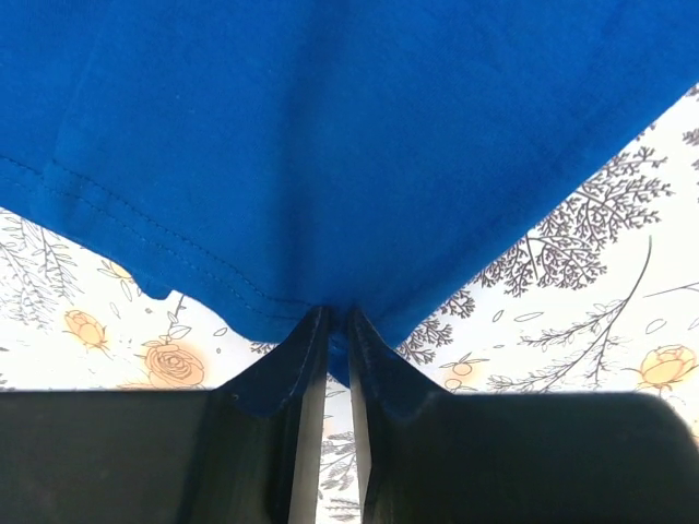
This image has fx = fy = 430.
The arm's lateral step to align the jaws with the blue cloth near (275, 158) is 0.7 in to the left.
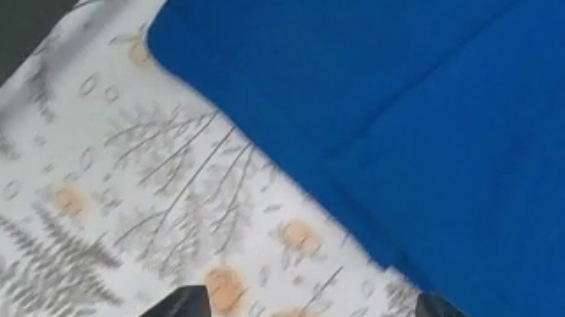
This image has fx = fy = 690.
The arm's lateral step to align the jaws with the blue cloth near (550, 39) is 3.2 in to the right.
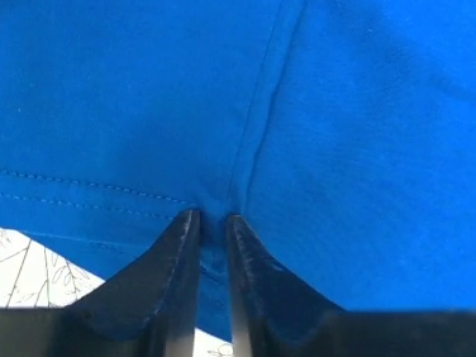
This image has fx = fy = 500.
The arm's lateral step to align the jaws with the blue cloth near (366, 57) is 1.5 in to the right.
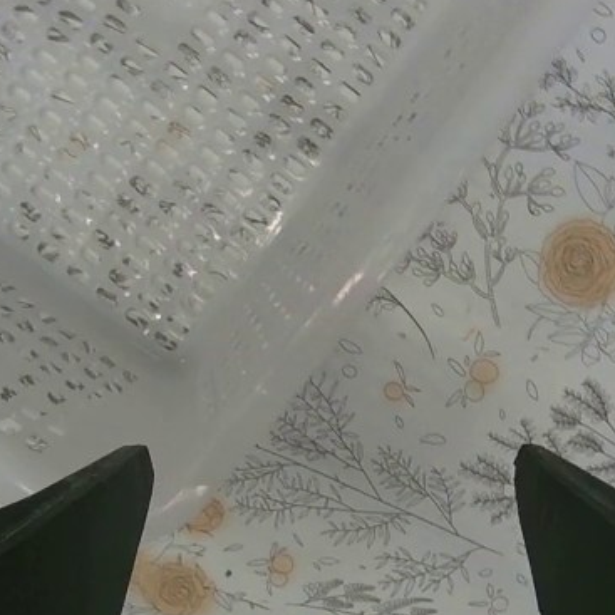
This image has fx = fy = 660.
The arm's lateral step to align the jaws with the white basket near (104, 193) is 4.0 in to the left.
